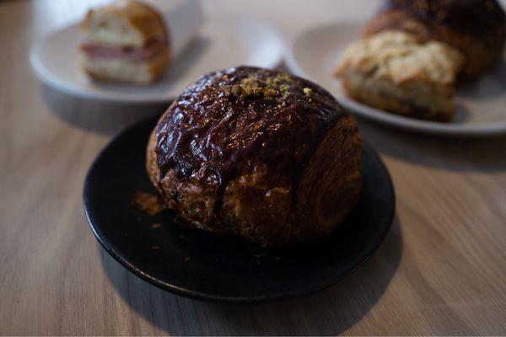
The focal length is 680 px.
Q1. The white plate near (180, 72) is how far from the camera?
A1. 0.540m.

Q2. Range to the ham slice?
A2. 0.515m.

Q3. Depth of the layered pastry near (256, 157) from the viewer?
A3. 0.343m.

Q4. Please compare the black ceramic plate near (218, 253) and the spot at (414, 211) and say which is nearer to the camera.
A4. The black ceramic plate near (218, 253).

